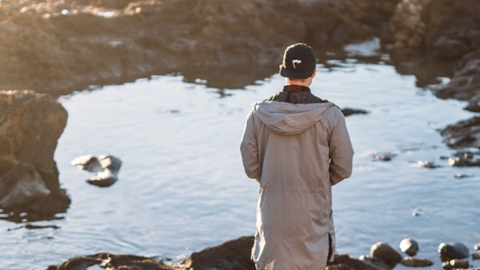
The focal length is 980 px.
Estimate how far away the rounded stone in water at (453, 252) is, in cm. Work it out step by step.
Edge pixels: (438, 254), (468, 249)
Real size ≈ 25.3 cm
Size in pixels = √((468 − 438)² + (254 − 249)²) = 30 px
Depth = focal length × real size / size in pixels = 980 × 25.3 / 30 = 826.5 cm
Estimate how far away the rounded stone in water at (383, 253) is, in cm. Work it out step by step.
Edge pixels: (371, 246), (400, 262)
Real size ≈ 27.7 cm
Size in pixels = √((400 − 371)² + (262 − 246)²) = 33 px
Depth = focal length × real size / size in pixels = 980 × 27.7 / 33 = 822.6 cm
